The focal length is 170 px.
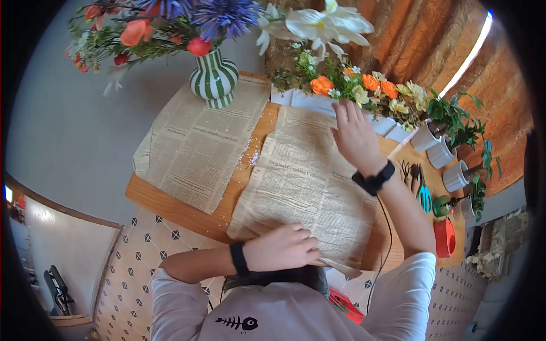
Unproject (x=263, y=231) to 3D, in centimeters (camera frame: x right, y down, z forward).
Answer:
(-2.3, 14.4, 40.1)

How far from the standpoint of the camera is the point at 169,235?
108.5 cm

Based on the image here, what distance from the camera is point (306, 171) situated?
0.452 m

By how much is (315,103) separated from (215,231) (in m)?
0.455

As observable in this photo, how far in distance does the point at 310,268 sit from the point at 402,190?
0.383 m

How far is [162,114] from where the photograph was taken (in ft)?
1.657

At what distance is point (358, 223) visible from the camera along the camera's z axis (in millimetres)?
401

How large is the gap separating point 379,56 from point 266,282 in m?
1.237

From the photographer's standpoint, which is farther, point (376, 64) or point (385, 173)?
point (376, 64)

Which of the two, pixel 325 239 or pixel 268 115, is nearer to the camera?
pixel 325 239

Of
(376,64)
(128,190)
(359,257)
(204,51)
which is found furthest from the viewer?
(376,64)

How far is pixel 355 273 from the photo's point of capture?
1.085ft

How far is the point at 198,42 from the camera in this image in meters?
0.165

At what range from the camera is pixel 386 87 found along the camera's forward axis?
37.8cm

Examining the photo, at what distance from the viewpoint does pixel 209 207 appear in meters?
0.403

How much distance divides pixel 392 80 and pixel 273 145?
90.1 cm

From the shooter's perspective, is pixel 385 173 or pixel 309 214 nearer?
pixel 385 173

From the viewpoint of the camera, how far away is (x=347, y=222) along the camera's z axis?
40.2cm

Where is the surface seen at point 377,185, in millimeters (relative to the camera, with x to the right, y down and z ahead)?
(200, 28, 294)

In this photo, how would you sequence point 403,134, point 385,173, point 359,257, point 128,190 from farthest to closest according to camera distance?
point 403,134, point 128,190, point 359,257, point 385,173

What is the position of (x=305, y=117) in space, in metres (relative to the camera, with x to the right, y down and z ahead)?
(0.097, -0.163, 0.505)

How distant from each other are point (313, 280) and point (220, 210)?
0.373 metres

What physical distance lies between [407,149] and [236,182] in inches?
24.49
